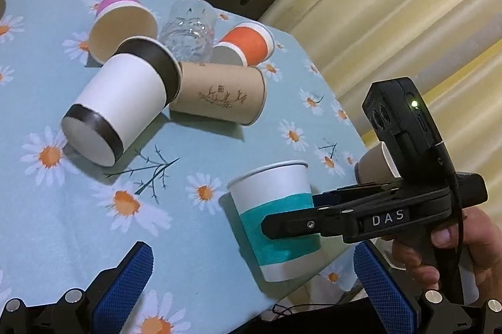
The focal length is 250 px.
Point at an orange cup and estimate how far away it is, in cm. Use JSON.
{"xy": [248, 44], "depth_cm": 29.8}
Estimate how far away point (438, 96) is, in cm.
72.2
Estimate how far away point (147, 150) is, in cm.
21.0
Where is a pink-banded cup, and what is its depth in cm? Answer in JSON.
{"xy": [121, 24], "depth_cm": 18.7}
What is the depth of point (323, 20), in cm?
99.5
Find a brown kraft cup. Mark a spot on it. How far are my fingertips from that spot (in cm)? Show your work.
Where the fingertips would meet: at (254, 239), depth ≈ 13.1 cm
Brown kraft cup: at (219, 93), depth ≈ 23.1 cm
Forward = object depth - fingertip depth = 23.1 - 13.1 = 10.0 cm
Right of the fingertips ≈ -3.4 cm
Down from the fingertips ≈ -11.2 cm
Distance = √(forward² + right² + down²) = √(10.0² + (-3.4)² + (-11.2)²) = 15.4 cm
